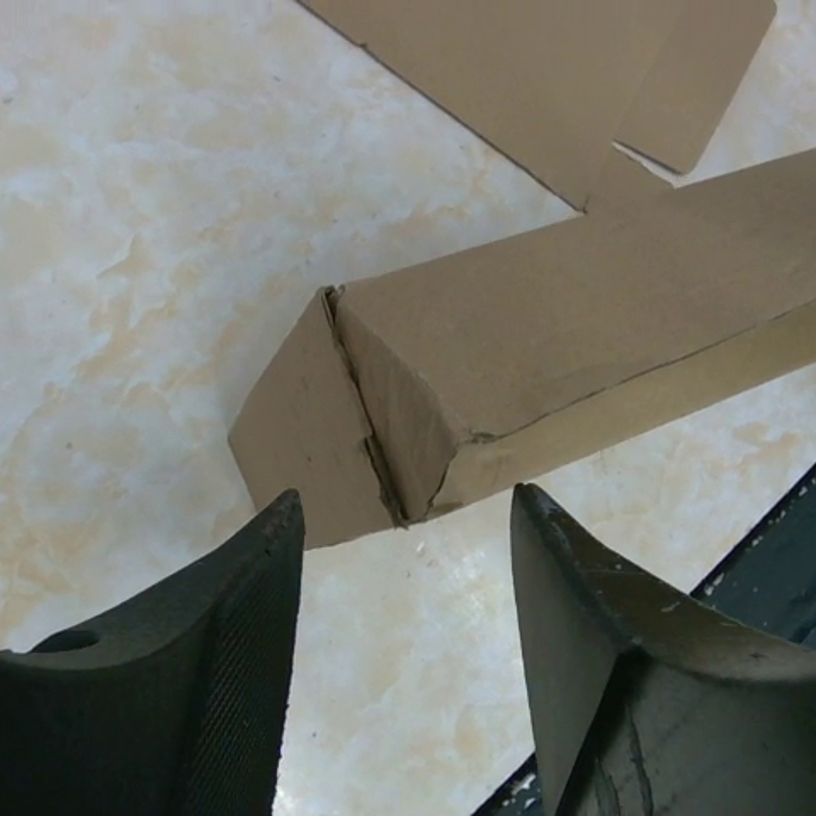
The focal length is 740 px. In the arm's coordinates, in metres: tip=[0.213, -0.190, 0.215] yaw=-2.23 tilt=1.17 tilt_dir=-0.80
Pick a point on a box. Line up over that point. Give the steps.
Box: pixel (466, 369)
Where the gripper would land: (373, 519)
Error right in the picture ≈ 0.010 m
Error up in the picture ≈ 0.027 m
Picture right, in the arm's axes = (cos(yaw), sin(yaw)) = (cos(-2.23), sin(-2.23)) = (-0.612, -0.790)
Picture up, in the arm's axes = (-sin(yaw), cos(yaw)) = (0.790, -0.612)
Move = error right × picture right + error up × picture up = 0.010 × (-0.612, -0.790) + 0.027 × (0.790, -0.612) = (0.015, -0.024) m
New position = tip + move = (0.213, -0.190) + (0.015, -0.024) = (0.228, -0.214) m
Distance to move = √(0.015² + (-0.024)²) = 0.028 m
Lined up before the move (within 0.02 m)? 0.028 ≥ 0.02, so no
